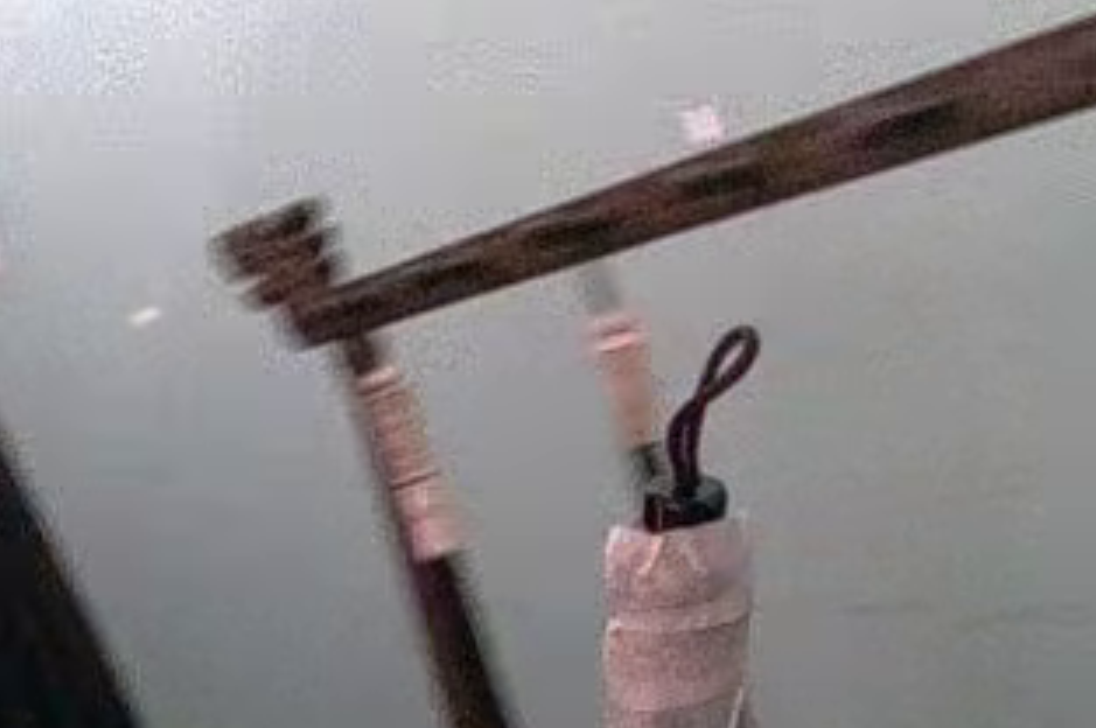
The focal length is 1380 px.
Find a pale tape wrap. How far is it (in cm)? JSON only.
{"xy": [404, 456], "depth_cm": 34.9}
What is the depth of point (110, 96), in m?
0.723
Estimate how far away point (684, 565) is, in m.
0.116
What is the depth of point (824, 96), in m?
0.440
